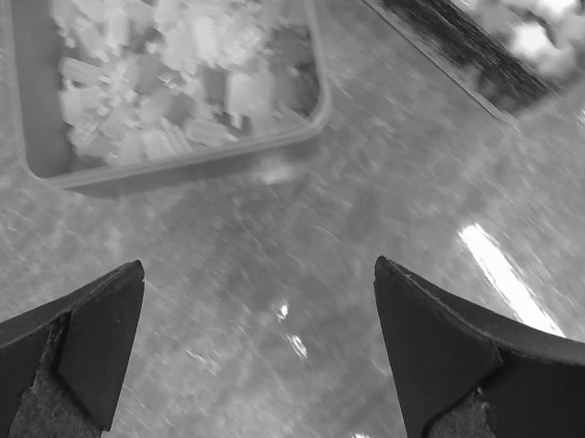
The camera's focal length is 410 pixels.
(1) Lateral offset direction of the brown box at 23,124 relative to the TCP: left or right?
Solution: left
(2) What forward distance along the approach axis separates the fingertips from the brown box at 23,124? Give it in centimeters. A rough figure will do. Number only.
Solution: 12
